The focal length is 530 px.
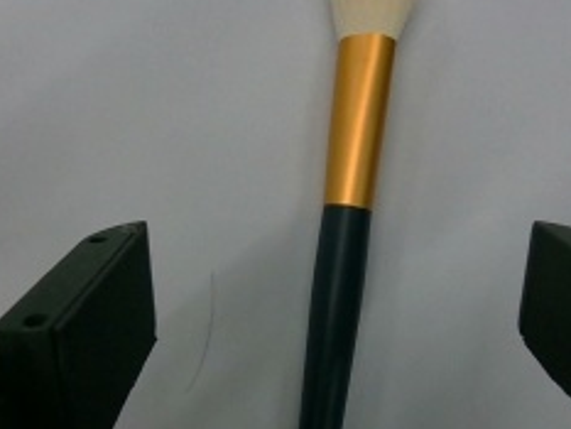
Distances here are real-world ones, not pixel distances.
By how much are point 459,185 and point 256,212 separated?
57 millimetres

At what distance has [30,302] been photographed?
7.2 centimetres

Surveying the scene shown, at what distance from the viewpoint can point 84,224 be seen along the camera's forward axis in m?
0.146

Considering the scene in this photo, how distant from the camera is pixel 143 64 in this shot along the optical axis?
153 millimetres

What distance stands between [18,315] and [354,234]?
0.284ft

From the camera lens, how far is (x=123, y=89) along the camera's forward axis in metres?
0.152

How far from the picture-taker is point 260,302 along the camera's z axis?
14.3 cm

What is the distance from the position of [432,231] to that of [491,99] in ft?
0.139

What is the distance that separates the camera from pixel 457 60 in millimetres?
153

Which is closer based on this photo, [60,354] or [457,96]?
[60,354]

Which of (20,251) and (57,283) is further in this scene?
(20,251)

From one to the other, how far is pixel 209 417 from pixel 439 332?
0.065 m

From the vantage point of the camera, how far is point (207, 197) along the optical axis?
14.7 centimetres

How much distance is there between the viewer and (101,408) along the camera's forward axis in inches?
3.00

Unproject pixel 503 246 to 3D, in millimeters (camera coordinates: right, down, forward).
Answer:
(60, 9, 145)

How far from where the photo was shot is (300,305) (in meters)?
0.143

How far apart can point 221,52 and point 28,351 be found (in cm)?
10.9

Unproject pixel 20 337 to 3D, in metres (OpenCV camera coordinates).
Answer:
(-0.032, 0.015, 0.065)

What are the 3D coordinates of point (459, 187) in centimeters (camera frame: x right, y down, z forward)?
(4.9, -0.8, 14.7)

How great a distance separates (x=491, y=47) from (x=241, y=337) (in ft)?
0.357

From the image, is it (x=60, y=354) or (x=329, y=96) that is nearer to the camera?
(x=60, y=354)
